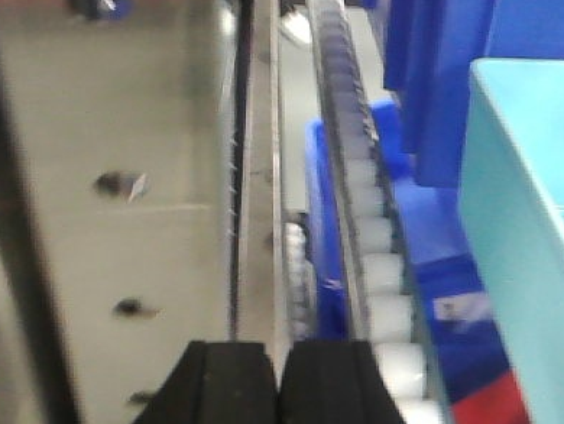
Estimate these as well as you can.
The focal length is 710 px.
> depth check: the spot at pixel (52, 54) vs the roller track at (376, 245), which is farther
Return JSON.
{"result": "roller track at (376, 245)"}
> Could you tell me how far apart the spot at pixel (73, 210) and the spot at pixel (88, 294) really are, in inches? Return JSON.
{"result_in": 1.3}
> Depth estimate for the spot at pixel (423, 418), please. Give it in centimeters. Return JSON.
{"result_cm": 40.3}
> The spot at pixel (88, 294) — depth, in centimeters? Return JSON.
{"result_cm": 22.5}
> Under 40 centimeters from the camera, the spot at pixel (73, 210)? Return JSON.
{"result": true}
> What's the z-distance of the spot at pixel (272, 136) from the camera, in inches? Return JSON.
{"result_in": 18.1}
